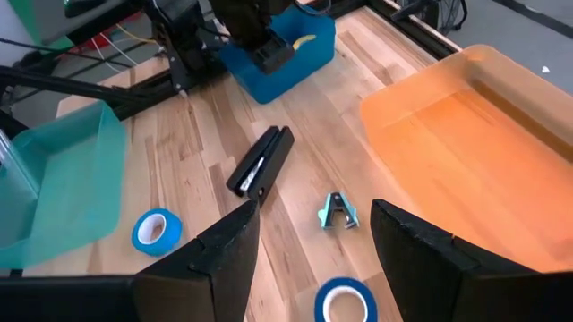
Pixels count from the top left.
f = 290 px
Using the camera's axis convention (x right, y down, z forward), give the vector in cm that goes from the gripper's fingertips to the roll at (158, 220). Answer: [-19.8, 6.4, 29.4]
